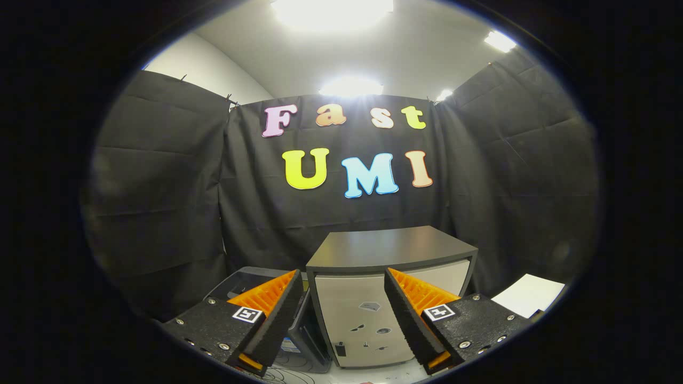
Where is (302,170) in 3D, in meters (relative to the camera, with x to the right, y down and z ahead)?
(-0.292, -0.218, 1.139)

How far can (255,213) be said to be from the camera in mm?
1029

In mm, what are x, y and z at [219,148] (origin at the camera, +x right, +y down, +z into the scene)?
(-921, -421, 970)

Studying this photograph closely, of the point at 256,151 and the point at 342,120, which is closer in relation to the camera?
the point at 256,151

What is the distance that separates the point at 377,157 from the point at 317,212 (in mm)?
577

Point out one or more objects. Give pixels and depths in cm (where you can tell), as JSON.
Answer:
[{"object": "white sheet", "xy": [529, 295]}, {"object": "washing machine", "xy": [368, 314], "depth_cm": 32.5}, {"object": "dark flat lid", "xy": [391, 248], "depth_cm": 39.5}, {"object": "dark grey container", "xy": [243, 280], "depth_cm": 55.2}]

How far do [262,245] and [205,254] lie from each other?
1.332ft

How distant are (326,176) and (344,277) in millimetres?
914

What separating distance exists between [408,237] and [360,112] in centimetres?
116.6

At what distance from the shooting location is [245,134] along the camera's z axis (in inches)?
42.35

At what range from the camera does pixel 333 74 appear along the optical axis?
200.2 centimetres

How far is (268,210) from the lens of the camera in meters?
1.06

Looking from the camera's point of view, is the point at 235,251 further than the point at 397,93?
No

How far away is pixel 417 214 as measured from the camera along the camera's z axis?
1089 millimetres

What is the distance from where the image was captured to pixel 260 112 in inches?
44.47

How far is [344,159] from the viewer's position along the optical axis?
1159 millimetres

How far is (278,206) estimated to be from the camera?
1072 millimetres

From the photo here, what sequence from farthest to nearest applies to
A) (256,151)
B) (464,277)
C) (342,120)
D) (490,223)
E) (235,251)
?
(342,120) > (256,151) > (235,251) > (490,223) > (464,277)
